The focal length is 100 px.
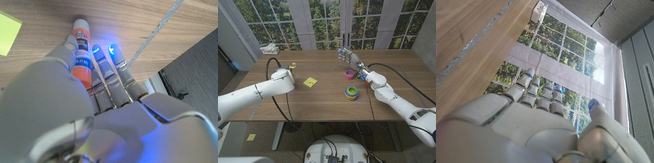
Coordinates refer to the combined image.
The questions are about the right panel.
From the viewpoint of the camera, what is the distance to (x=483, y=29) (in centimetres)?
26.8

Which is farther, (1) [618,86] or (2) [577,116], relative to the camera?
(1) [618,86]

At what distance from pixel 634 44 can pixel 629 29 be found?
23.8 cm

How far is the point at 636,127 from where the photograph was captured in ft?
3.53

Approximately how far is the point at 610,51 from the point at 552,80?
688 mm

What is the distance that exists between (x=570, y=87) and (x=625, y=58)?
1.50 meters

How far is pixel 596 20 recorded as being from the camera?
154.2 cm

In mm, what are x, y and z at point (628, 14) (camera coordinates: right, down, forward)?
(1199, -895, 1378)

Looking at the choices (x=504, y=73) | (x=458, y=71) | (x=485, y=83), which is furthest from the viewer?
(x=504, y=73)

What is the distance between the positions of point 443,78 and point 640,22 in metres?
2.16

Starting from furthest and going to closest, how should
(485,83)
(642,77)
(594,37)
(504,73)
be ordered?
1. (642,77)
2. (594,37)
3. (504,73)
4. (485,83)

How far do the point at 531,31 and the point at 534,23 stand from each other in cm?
9.0

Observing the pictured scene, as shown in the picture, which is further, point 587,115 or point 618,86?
point 618,86

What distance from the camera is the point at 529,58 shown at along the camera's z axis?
24.02 inches

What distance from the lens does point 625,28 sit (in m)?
1.53

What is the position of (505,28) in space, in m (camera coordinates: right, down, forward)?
(-0.140, -0.177, 0.385)

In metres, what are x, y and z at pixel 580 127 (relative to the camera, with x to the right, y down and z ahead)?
(0.201, 0.239, 0.551)

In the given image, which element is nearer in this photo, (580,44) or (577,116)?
(577,116)

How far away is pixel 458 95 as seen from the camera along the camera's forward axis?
11.13 inches

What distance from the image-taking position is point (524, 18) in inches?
23.50

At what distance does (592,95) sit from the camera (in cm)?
65.9

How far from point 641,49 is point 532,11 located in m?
1.62

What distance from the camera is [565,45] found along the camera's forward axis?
0.75 meters
